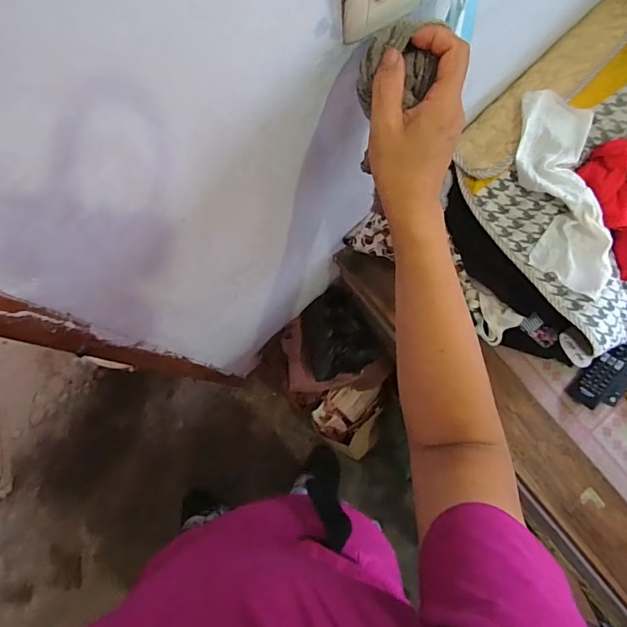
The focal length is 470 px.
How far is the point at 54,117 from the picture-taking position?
26.5cm

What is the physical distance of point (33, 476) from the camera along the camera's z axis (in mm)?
1425

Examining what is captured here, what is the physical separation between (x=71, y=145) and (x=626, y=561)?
899mm

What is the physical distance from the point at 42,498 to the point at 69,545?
14.5 centimetres

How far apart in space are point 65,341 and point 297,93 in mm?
332

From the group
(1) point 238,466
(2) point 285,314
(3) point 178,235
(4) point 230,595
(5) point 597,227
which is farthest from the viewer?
(1) point 238,466

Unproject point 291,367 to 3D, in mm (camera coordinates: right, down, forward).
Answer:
(-43, 115, 1074)

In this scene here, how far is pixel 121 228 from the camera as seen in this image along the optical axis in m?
0.393

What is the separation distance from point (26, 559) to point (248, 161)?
56.01 inches

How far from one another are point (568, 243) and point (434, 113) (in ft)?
1.515

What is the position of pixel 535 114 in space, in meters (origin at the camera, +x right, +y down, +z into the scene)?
(0.340, -0.306, 0.655)

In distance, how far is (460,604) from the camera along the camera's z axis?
0.885 feet

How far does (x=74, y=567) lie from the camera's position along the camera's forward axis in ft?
4.517

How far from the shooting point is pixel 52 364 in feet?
4.797

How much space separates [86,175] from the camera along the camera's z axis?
12.62 inches

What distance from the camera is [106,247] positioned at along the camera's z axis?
1.324ft

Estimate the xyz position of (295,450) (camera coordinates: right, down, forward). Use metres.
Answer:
(-0.042, 0.387, 1.411)

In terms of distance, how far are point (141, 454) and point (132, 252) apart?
3.717ft

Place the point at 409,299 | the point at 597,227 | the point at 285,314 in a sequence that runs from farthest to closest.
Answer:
the point at 285,314, the point at 597,227, the point at 409,299

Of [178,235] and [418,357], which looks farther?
[178,235]

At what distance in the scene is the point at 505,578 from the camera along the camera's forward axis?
0.274 m

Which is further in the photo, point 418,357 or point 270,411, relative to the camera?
point 270,411
